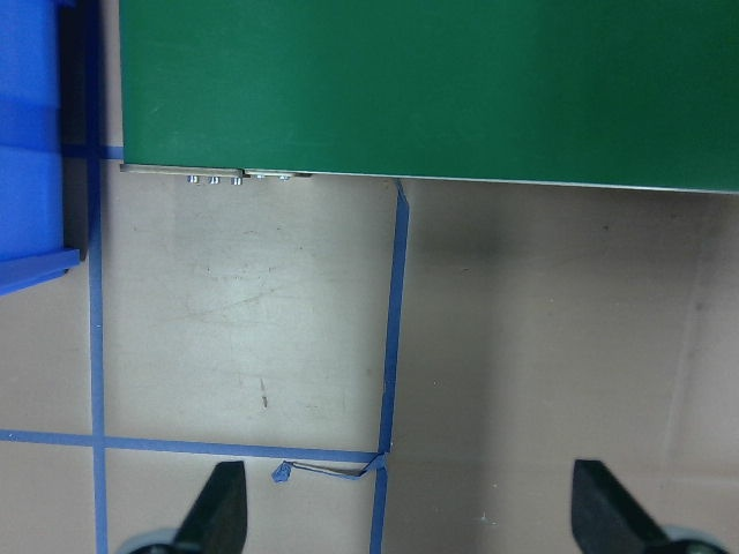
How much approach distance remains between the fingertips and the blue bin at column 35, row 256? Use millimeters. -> The axial distance from the jaws to the blue bin at column 35, row 256 is 214 millimeters.
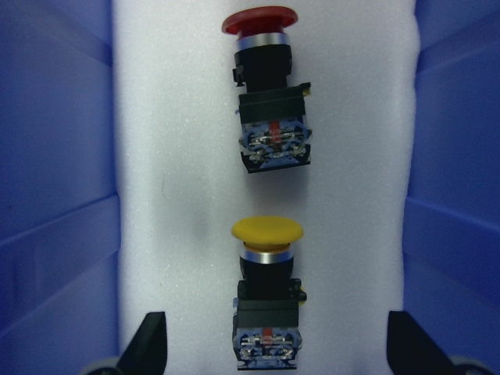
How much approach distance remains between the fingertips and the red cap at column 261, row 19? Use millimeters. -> The axial distance from the jaws to the red cap at column 261, row 19 is 25 millimeters.
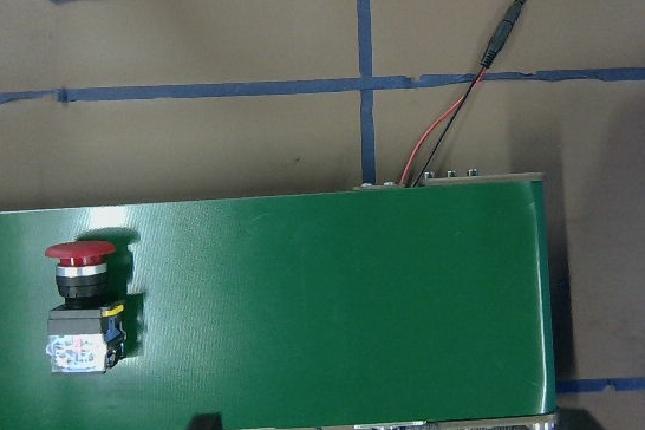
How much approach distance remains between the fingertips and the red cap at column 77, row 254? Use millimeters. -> The axial distance from the jaws to the red cap at column 77, row 254 is 182 millimeters.
